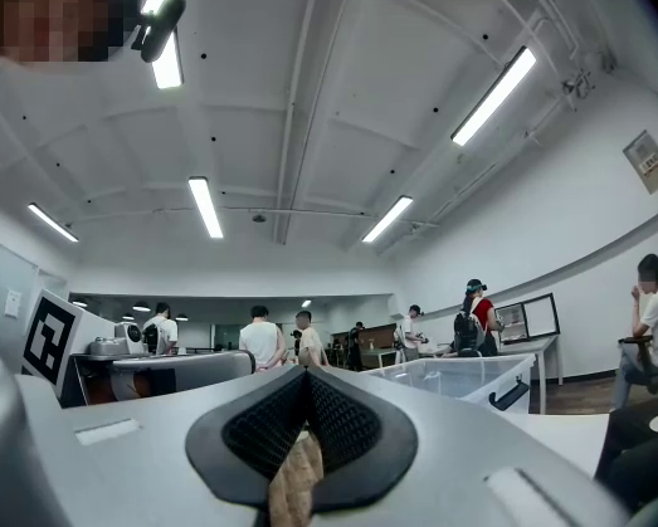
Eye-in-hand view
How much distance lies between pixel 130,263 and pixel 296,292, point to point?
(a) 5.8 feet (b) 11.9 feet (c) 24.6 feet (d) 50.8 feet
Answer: b
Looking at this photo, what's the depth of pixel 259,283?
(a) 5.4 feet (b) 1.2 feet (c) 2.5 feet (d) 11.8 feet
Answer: d
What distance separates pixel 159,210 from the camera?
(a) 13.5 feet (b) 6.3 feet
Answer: b
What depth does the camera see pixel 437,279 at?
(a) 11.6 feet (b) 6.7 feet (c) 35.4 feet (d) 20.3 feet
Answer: a
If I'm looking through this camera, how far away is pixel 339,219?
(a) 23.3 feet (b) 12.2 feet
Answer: b
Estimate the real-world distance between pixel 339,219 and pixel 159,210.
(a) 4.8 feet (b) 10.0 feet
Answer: b
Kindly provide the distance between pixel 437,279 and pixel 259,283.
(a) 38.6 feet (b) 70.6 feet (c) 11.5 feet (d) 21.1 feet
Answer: c
